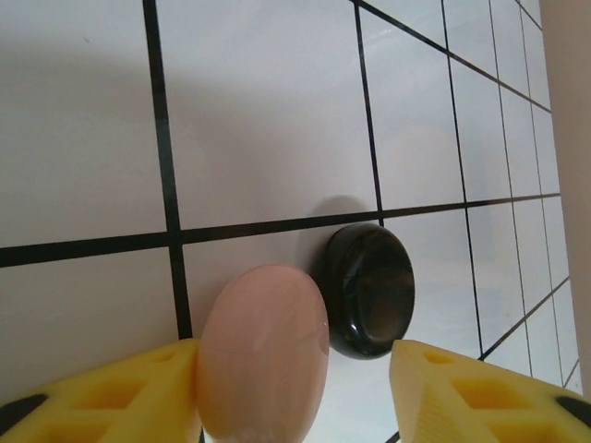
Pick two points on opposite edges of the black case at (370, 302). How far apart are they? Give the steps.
Actual span ≈ 4.8 cm
Endpoints: (349, 225), (384, 354)
Apparent span = √((384 - 349)² + (354 - 225)²) = 134 px
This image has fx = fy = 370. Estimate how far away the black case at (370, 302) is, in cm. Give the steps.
Distance from the camera = focal length × actual span / apparent span = 370 × 4.8 / 134 = 13.3 cm
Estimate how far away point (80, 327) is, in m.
0.082
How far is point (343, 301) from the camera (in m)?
0.119
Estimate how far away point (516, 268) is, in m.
0.299
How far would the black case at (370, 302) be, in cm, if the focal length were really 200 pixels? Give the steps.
Distance from the camera = focal length × actual span / apparent span = 200 × 4.8 / 134 = 7.2 cm
